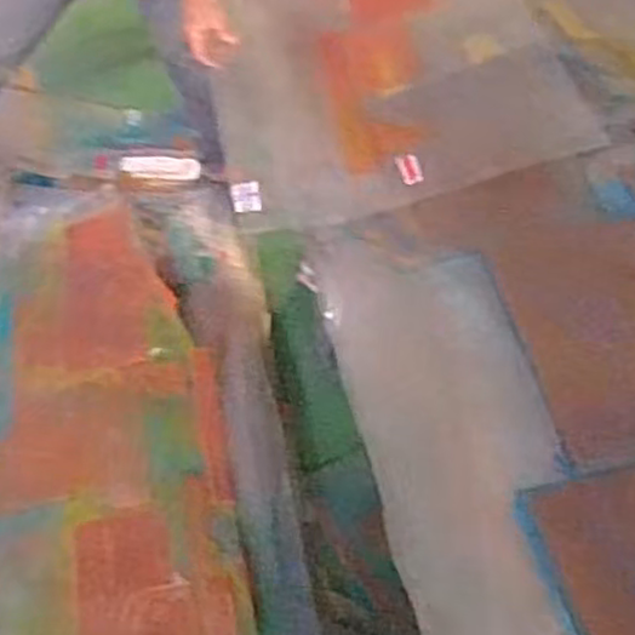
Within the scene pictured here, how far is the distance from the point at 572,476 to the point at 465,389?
5.82 inches

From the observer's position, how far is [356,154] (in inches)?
47.77

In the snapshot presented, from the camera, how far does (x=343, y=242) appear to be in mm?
1086

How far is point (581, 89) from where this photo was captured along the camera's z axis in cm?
117.2

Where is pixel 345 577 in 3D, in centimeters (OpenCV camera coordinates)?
(5.5, 49.4, 156.1)

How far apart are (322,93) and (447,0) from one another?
0.298 meters

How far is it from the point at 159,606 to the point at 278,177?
71.1 centimetres

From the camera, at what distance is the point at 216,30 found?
4.385 ft

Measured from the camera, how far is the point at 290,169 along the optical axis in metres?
1.213

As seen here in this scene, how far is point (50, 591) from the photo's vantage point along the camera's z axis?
1372 millimetres

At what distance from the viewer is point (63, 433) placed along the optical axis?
154.2 centimetres

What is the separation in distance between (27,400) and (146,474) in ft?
0.925

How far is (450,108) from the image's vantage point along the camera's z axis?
1.213m

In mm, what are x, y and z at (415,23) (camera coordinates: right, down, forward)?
(163, -483, 1407)

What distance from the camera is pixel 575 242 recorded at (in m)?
1.036

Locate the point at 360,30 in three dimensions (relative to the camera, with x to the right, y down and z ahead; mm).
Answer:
(73, -476, 1420)

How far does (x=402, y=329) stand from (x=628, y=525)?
1.059ft
